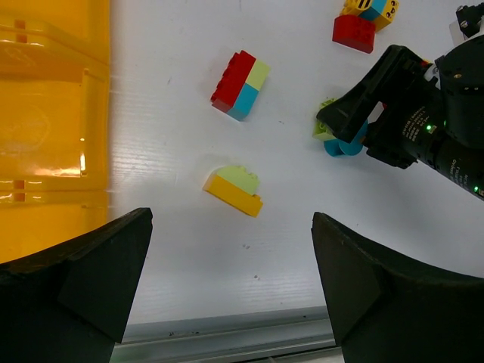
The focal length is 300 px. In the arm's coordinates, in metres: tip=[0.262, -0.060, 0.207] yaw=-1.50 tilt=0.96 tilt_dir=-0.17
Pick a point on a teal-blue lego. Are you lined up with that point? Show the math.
Teal-blue lego: at (247, 94)
Spot straight below the gripper: (180, 205)
Offset right in the image: about 0.067 m
Offset up in the image: about 0.124 m
Image right, in the arm's axes = (cos(yaw), sin(yaw)) = (cos(-1.50), sin(-1.50)) = (0.071, -0.997)
Image up, in the arm's axes = (-sin(yaw), cos(yaw)) = (0.997, 0.071)
Move = offset right * image right + offset up * image up = 0.067 * (0.071, -0.997) + 0.124 * (0.997, 0.071) = (0.128, -0.058) m
Target = tip + move = (0.262, -0.060) + (0.128, -0.058) = (0.390, -0.118) m
Distance to move = sqrt(0.128^2 + (-0.058)^2) = 0.141 m
Lined up (within 0.02 m)? 0.141 >= 0.02, so no
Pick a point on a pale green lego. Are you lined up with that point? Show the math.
Pale green lego: at (236, 174)
Spot straight below the gripper: (180, 205)
Offset right in the image: about 0.056 m
Offset up in the image: about 0.035 m
Image right, in the arm's axes = (cos(yaw), sin(yaw)) = (cos(-1.50), sin(-1.50)) = (0.071, -0.997)
Image up, in the arm's axes = (-sin(yaw), cos(yaw)) = (0.997, 0.071)
Move = offset right * image right + offset up * image up = 0.056 * (0.071, -0.997) + 0.035 * (0.997, 0.071) = (0.039, -0.053) m
Target = tip + move = (0.262, -0.060) + (0.039, -0.053) = (0.301, -0.113) m
Distance to move = sqrt(0.039^2 + (-0.053)^2) = 0.066 m
Lined up (within 0.02 m)? 0.066 >= 0.02, so no
